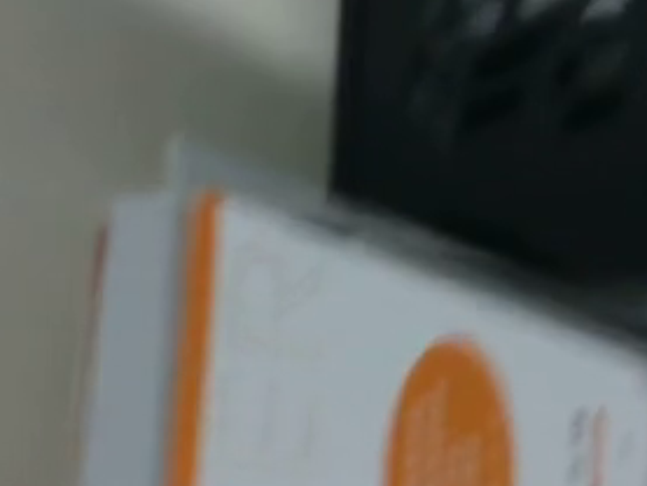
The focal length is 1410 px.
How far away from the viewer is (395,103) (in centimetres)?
39.1

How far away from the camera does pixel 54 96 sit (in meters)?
0.319

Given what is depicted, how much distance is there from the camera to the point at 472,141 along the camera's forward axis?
0.377 m

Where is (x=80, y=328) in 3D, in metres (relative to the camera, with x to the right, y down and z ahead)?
(-0.055, 0.019, 0.319)

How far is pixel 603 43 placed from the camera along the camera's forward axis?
361 mm

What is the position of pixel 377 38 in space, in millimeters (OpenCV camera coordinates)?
(15, -57, 399)

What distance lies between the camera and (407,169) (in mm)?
386

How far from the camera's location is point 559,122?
363mm

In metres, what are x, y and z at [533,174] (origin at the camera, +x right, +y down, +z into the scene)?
(0.054, -0.017, 0.365)

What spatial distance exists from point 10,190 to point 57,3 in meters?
0.047

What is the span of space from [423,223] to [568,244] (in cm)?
4.1

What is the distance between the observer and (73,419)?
0.315m

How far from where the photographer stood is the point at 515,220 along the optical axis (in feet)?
1.242

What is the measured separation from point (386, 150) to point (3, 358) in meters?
0.134

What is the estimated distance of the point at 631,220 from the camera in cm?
37.0

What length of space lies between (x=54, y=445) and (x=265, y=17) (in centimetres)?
13.5
